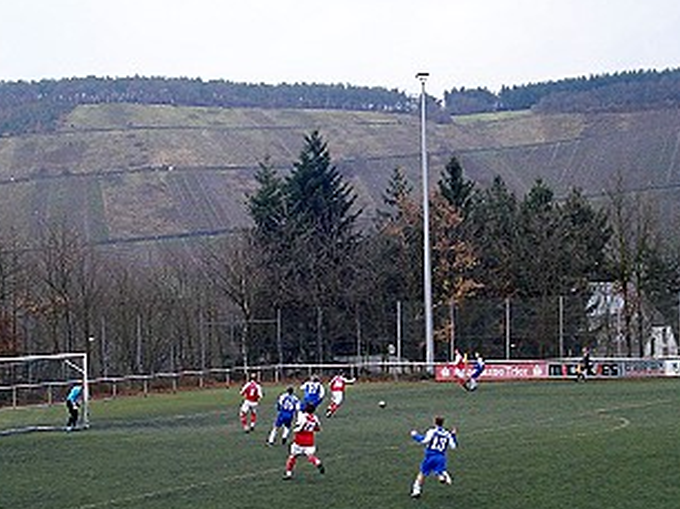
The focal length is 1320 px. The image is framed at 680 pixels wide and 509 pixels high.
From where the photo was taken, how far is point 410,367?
69.7 m

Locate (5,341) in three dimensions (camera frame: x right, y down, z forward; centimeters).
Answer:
(-1789, 463, 7038)

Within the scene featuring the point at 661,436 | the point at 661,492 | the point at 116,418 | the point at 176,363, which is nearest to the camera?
the point at 661,492

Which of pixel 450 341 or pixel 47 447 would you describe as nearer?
pixel 47 447

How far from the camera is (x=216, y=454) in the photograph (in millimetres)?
31459

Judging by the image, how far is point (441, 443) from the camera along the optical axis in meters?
22.3

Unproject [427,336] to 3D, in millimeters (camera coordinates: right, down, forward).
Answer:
(4243, 3985, 64038)

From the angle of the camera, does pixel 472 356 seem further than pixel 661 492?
Yes

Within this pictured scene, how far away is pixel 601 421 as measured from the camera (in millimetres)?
37266

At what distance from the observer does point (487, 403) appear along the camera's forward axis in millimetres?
47581

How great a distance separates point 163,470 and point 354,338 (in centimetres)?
4931

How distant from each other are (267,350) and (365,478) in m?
49.0

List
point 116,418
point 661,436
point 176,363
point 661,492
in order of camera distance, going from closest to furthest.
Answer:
point 661,492 < point 661,436 < point 116,418 < point 176,363

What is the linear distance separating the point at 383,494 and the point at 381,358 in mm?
53896

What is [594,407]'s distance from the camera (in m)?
42.9

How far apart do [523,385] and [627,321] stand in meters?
16.5

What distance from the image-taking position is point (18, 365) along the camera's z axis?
56012 millimetres

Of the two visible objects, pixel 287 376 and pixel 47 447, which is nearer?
pixel 47 447

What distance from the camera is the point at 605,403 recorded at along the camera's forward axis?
148 feet

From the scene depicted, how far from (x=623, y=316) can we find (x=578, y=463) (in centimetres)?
5057

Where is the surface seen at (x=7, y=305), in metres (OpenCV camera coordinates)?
(-18.17, 2.79, 72.06)

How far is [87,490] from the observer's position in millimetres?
25281

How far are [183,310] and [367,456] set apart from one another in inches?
1722
